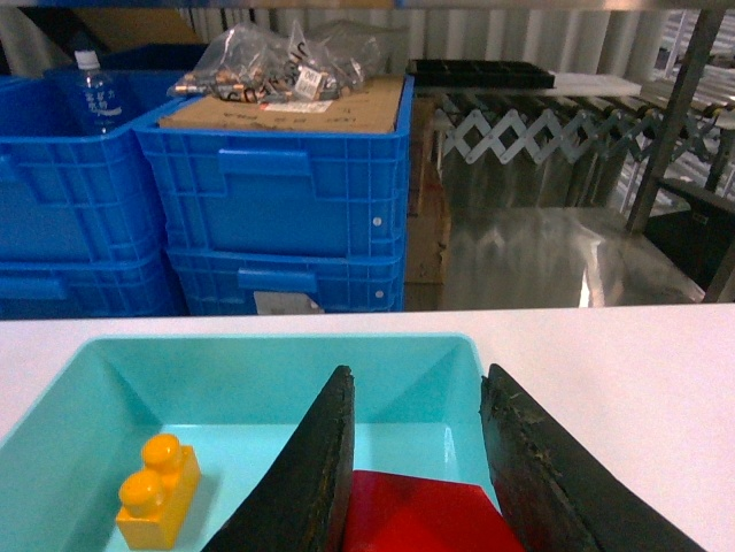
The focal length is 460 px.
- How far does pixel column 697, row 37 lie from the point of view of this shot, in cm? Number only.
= 107.3
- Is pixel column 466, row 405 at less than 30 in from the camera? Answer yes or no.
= yes
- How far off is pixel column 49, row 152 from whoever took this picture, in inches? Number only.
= 19.6
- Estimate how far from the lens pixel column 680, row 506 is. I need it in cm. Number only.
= 36.9
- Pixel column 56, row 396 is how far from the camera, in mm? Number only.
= 329
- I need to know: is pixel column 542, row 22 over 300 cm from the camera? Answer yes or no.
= no
